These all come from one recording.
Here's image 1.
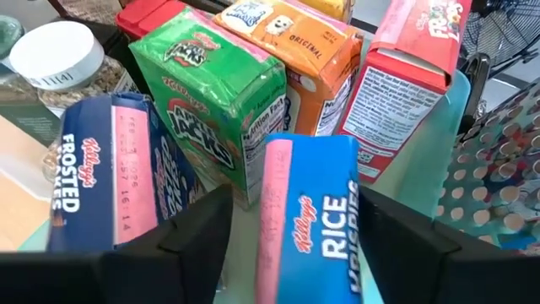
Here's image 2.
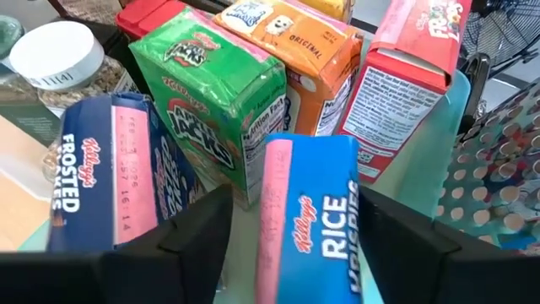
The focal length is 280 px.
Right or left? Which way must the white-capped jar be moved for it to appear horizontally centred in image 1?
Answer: right
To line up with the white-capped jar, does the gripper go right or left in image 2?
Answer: left
